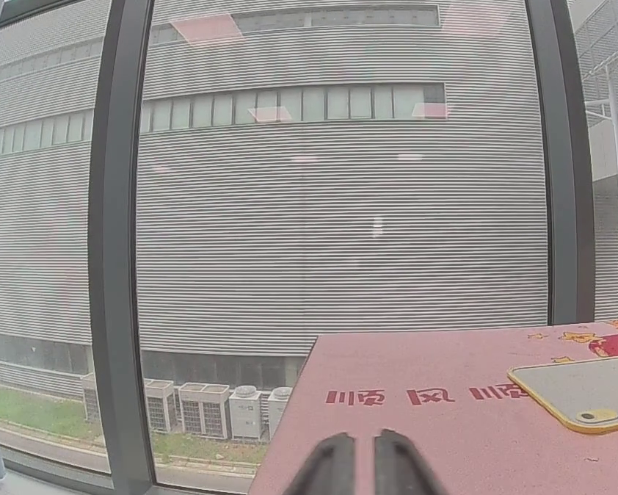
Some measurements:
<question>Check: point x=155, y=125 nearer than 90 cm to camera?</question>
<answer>No</answer>
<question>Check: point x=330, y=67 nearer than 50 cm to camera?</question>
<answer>No</answer>
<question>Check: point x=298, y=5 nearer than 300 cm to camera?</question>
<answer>Yes</answer>
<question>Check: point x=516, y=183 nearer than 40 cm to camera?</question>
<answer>No</answer>
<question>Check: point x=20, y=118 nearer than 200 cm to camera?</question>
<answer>Yes</answer>
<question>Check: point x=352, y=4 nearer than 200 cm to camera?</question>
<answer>Yes</answer>
